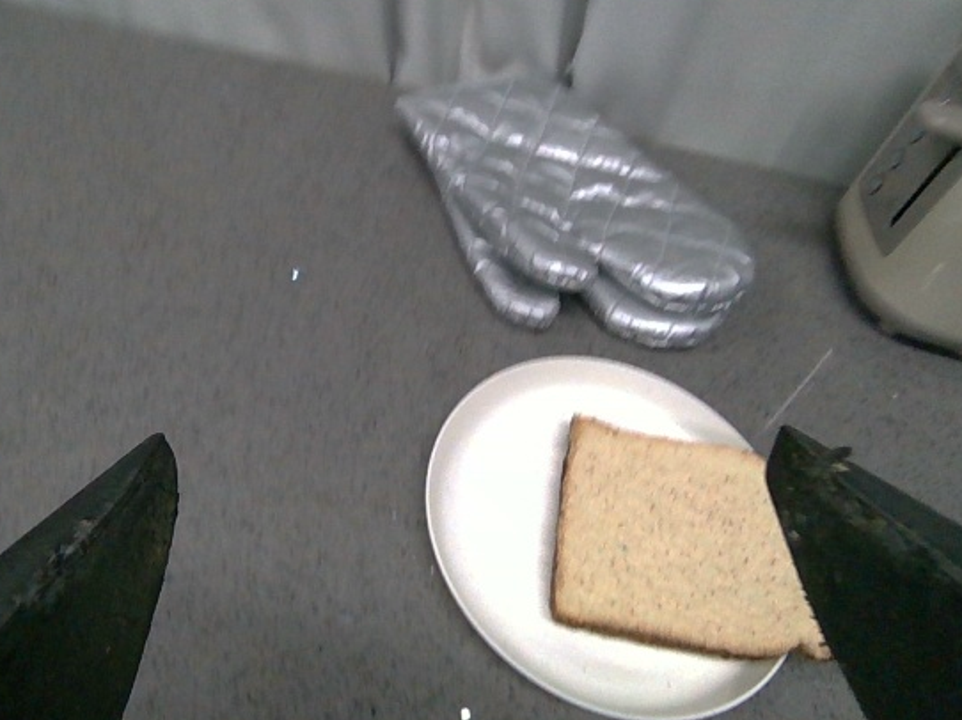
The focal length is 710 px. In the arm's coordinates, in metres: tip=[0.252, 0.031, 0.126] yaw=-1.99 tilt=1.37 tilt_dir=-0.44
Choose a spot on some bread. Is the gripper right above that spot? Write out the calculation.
Bread: at (673, 554)
Where the gripper would land: below the picture
Error right in the picture ~ 0.145 m
Error up in the picture ~ 0.114 m
Picture right, in the arm's axes = (cos(yaw), sin(yaw)) = (cos(-1.99), sin(-1.99)) = (-0.407, -0.913)
Picture up, in the arm's axes = (-sin(yaw), cos(yaw)) = (0.913, -0.407)
Move = error right * picture right + error up * picture up = 0.145 * (-0.407, -0.913) + 0.114 * (0.913, -0.407) = (0.045, -0.179) m
New position = tip + move = (0.252, 0.031) + (0.045, -0.179) = (0.297, -0.148) m
Length of the move = sqrt(0.045**2 + (-0.179)**2) = 0.185 m
Lined up (within 0.02 m)? 0.185 >= 0.02, so no
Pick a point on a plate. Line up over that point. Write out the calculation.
Plate: at (499, 447)
Where the gripper would land: below the picture
Error right in the picture ~ 0.070 m
Error up in the picture ~ 0.178 m
Picture right, in the arm's axes = (cos(yaw), sin(yaw)) = (cos(-1.99), sin(-1.99)) = (-0.407, -0.913)
Picture up, in the arm's axes = (-sin(yaw), cos(yaw)) = (0.913, -0.407)
Move = error right * picture right + error up * picture up = 0.070 * (-0.407, -0.913) + 0.178 * (0.913, -0.407) = (0.134, -0.136) m
New position = tip + move = (0.252, 0.031) + (0.134, -0.136) = (0.386, -0.105) m
Length of the move = sqrt(0.134**2 + (-0.136)**2) = 0.191 m
Already lined up (within 0.02 m)? 0.191 >= 0.02, so no
